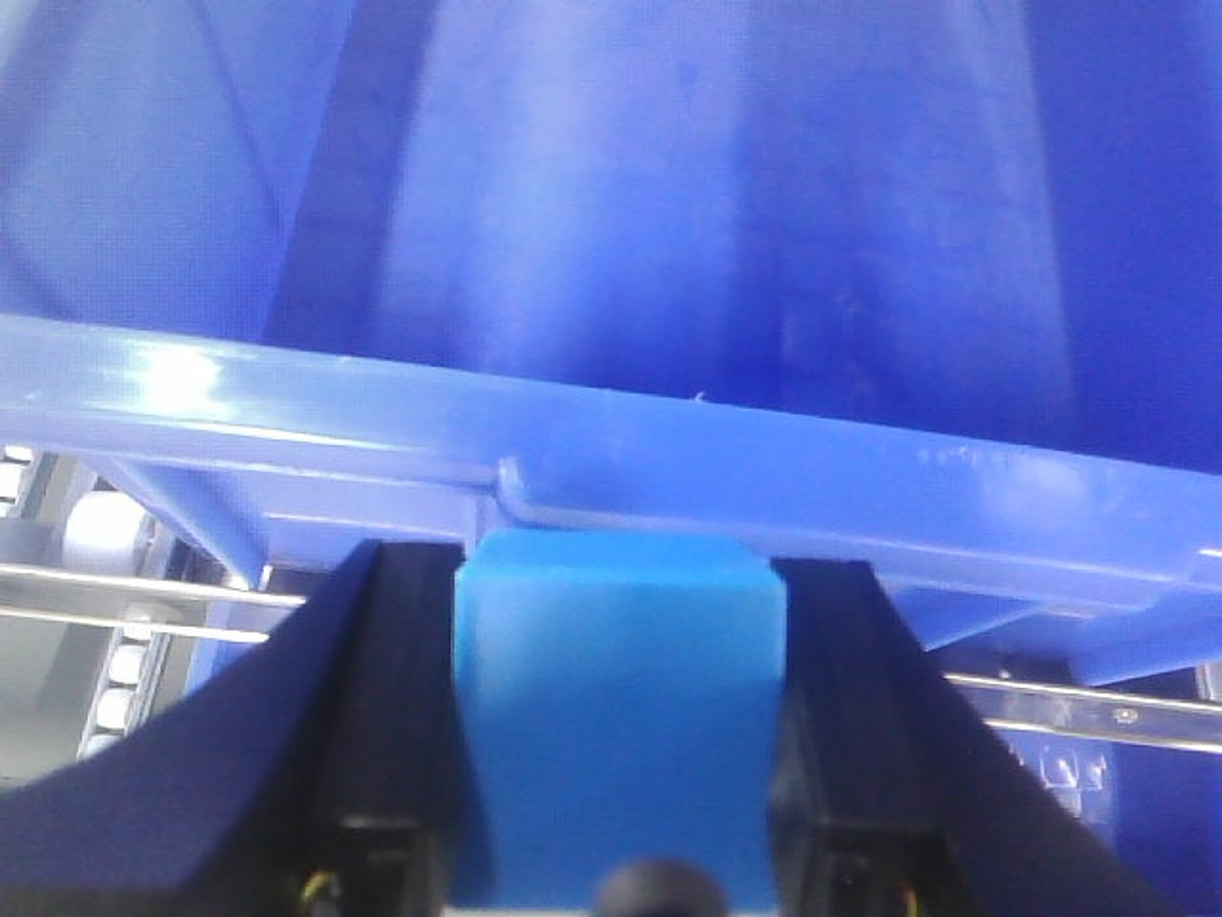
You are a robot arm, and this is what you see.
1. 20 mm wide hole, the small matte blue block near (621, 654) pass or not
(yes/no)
no
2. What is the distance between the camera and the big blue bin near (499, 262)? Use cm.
about 36.6 cm
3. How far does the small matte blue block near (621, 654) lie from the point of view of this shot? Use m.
about 0.095 m
